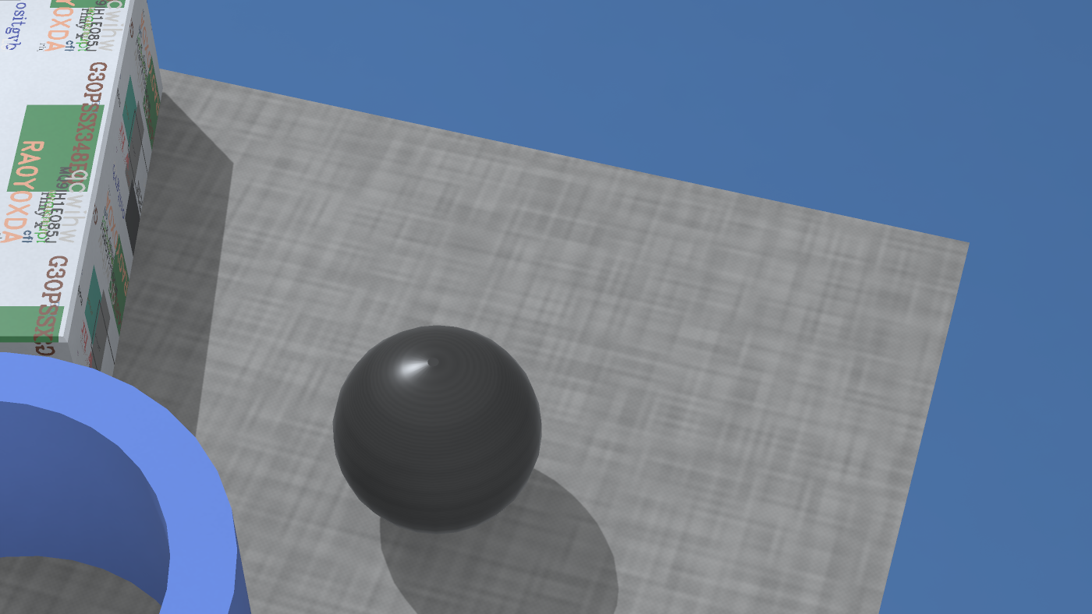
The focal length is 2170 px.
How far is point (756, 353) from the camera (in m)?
0.452
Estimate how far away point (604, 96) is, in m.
1.465
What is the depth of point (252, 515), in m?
0.425
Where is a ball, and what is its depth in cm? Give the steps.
Location: (437, 429)
Opposite edges: (428, 325), (446, 533)
Size in pixels = sqrt((446 - 428)**2 + (533 - 325)**2) = 209 px
Physical size ~ 3.9 cm
Distance from the camera = focal length * physical size / size in pixels = 2170 * 3.9 / 209 = 40.5 cm
